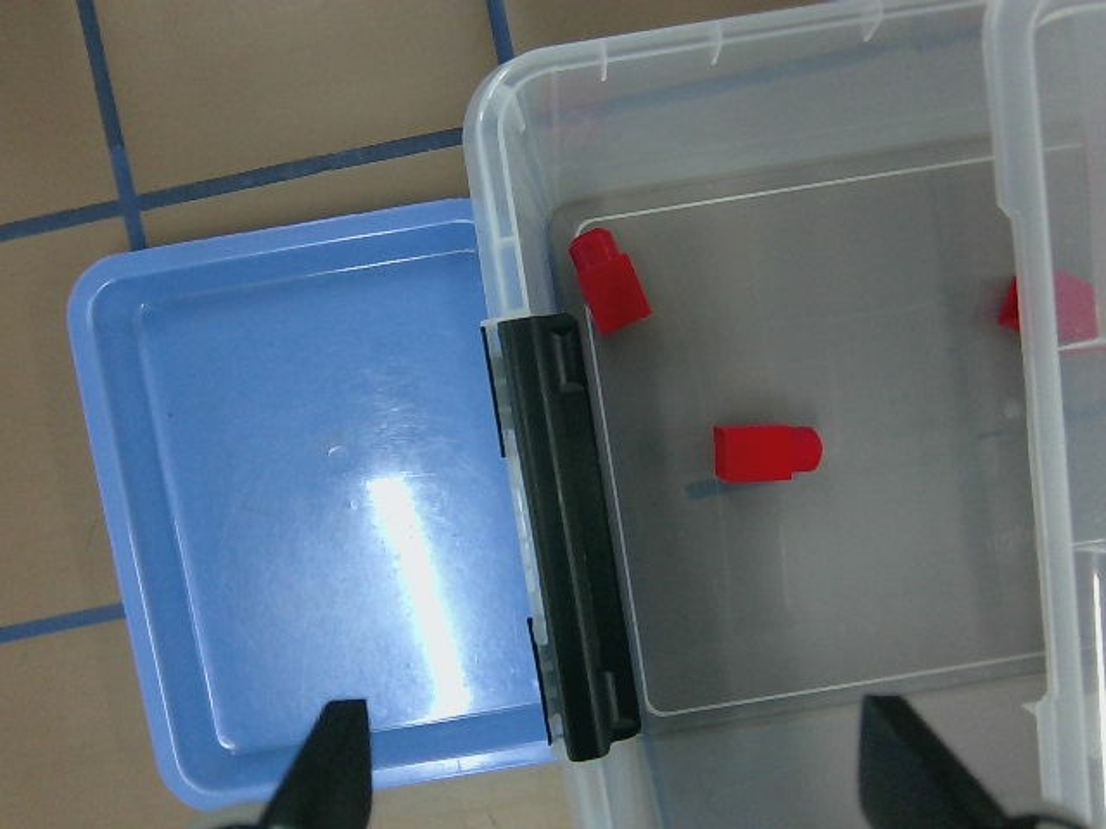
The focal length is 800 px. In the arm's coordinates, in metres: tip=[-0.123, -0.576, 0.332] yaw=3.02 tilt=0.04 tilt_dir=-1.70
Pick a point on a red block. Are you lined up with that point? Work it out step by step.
Red block: pixel (750, 453)
Going straight down, the gripper lands at: (588, 536)
Offset right in the image ≈ 0.099 m
Offset up in the image ≈ 0.018 m
Image right, in the arm's axes = (cos(yaw), sin(yaw)) = (cos(3.02), sin(3.02)) = (-0.993, 0.121)
Image up, in the arm's axes = (-sin(yaw), cos(yaw)) = (-0.121, -0.993)
Move = offset right · image right + offset up · image up = 0.099 · (-0.993, 0.121) + 0.018 · (-0.121, -0.993) = (-0.100, -0.006) m
Target = tip + move = (-0.123, -0.576) + (-0.100, -0.006) = (-0.223, -0.582) m
Length of the move = √((-0.100)² + (-0.006)²) = 0.100 m
Lined up (within 0.02 m)? 0.100 ≥ 0.02, so no
